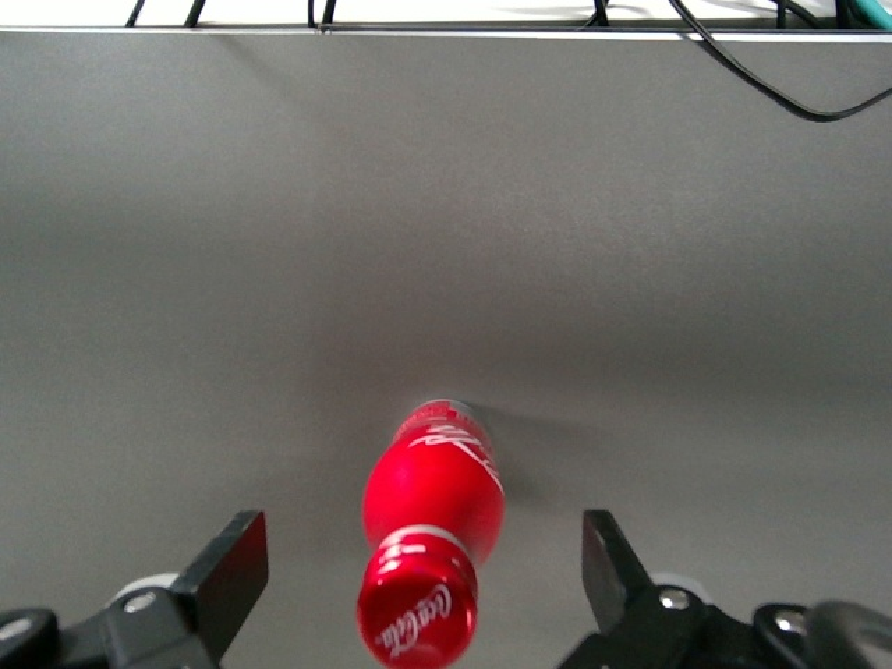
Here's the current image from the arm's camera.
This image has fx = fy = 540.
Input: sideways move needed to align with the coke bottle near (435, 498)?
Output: Right: 0.5cm.
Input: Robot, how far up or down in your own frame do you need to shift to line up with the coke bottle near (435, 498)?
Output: Up: 0.7cm.
